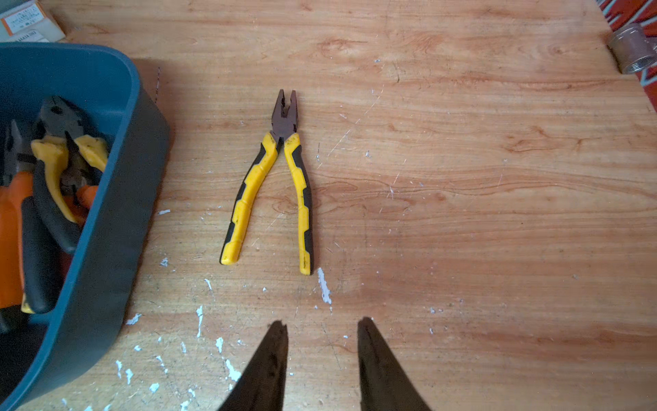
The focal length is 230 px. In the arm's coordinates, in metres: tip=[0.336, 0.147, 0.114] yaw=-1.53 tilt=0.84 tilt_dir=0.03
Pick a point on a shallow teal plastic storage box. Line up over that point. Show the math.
Shallow teal plastic storage box: at (49, 354)
Going straight down, the gripper lands at: (321, 315)
Offset right in the picture ≈ -0.152 m
Offset up in the picture ≈ -0.016 m
Picture right, in the arm's axes = (cos(yaw), sin(yaw)) = (cos(-1.53), sin(-1.53)) = (0.041, -0.999)
Picture up, in the arm's axes = (-sin(yaw), cos(yaw)) = (0.999, 0.041)
Move = offset right × picture right + offset up × picture up = -0.152 × (0.041, -0.999) + (-0.016) × (0.999, 0.041) = (-0.022, 0.151) m
Target = tip + move = (0.336, 0.147) + (-0.022, 0.151) = (0.314, 0.298) m
Length of the move = √((-0.022)² + 0.151²) = 0.153 m
Lined up to begin with (within 0.02 m)? 0.153 ≥ 0.02, so no
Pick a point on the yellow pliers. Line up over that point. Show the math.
Yellow pliers: at (284, 136)
Going straight down, the gripper lands at: (321, 315)
Offset right in the picture ≈ -0.038 m
Offset up in the picture ≈ 0.149 m
Picture right, in the arm's axes = (cos(yaw), sin(yaw)) = (cos(-1.53), sin(-1.53)) = (0.041, -0.999)
Picture up, in the arm's axes = (-sin(yaw), cos(yaw)) = (0.999, 0.041)
Move = offset right × picture right + offset up × picture up = -0.038 × (0.041, -0.999) + 0.149 × (0.999, 0.041) = (0.147, 0.044) m
Target = tip + move = (0.336, 0.147) + (0.147, 0.044) = (0.483, 0.191) m
Length of the move = √(0.147² + 0.044²) = 0.153 m
Lined up to begin with (within 0.02 m)? 0.153 ≥ 0.02, so no
